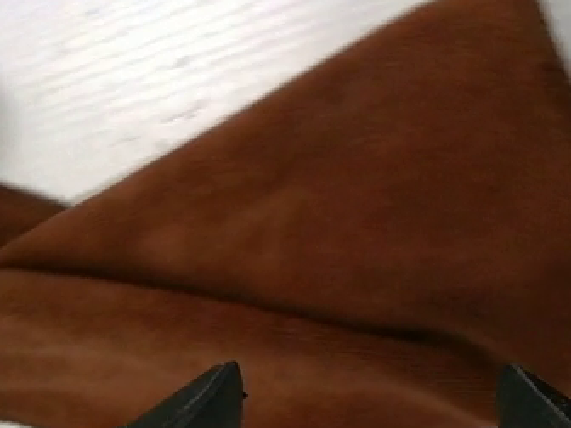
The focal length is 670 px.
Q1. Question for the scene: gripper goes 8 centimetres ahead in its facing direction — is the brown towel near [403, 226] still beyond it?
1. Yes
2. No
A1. 2

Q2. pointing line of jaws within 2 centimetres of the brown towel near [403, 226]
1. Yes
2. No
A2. 1

